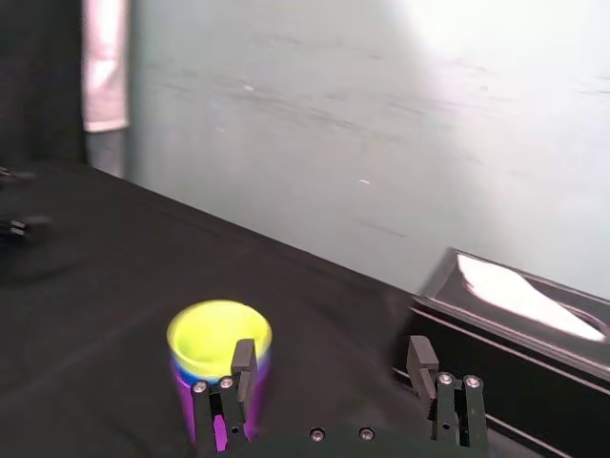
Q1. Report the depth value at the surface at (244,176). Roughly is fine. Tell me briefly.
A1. Around 94 cm.

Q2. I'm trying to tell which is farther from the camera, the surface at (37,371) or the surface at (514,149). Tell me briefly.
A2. The surface at (514,149) lies farther out.

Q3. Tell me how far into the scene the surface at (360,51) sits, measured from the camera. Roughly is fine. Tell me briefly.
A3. 68 cm or so.

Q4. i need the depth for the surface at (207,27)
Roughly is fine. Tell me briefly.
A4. The camera is 86 cm from the surface at (207,27).

